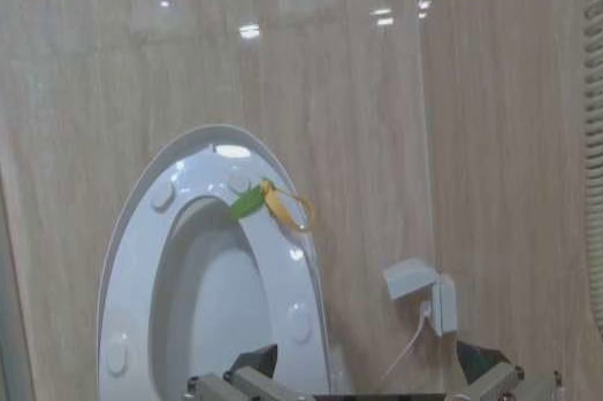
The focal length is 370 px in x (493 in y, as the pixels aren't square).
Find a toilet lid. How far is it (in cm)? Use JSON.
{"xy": [204, 287], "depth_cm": 69.9}
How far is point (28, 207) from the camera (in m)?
0.91
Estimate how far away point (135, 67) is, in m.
0.91
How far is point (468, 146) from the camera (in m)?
0.71
